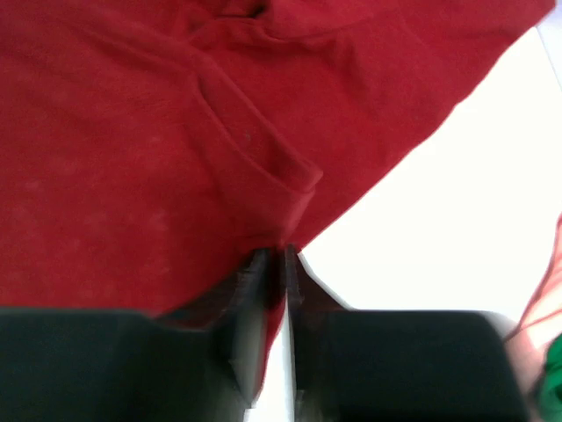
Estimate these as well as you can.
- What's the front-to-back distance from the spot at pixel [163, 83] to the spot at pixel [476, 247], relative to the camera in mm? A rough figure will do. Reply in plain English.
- Roughly 149 millimetres.
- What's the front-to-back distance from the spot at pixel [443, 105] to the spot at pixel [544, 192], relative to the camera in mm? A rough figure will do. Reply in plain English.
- Roughly 105 millimetres.
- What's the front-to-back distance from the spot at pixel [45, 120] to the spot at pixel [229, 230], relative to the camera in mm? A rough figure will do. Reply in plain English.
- Roughly 35 millimetres.
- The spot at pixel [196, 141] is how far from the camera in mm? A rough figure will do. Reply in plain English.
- About 171 millimetres from the camera.
